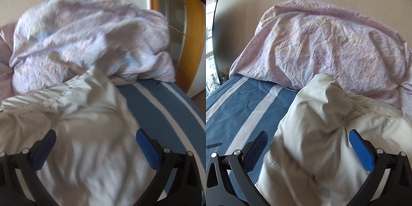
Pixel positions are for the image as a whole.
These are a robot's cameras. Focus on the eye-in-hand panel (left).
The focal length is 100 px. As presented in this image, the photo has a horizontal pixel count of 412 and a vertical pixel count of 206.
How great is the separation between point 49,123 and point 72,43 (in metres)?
0.171

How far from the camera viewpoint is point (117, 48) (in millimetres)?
202

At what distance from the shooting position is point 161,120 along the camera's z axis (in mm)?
204

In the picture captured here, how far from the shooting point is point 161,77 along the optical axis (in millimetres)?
317

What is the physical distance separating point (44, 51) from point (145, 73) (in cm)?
30.6

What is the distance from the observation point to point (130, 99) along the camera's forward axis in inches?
10.06

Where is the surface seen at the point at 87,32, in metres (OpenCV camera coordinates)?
(-0.031, -0.151, 0.165)

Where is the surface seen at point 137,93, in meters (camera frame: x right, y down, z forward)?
(0.102, -0.027, 0.275)

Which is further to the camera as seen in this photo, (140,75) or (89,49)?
(140,75)

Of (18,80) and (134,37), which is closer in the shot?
(18,80)

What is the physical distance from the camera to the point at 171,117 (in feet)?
0.683

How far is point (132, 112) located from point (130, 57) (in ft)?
0.483

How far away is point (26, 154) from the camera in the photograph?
5.2 centimetres

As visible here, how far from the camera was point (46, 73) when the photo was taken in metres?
0.178

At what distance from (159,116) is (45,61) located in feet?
0.983

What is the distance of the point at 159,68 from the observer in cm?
28.3

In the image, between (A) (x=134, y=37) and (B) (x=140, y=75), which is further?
(B) (x=140, y=75)

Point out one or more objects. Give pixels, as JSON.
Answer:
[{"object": "garment", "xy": [65, 126]}]
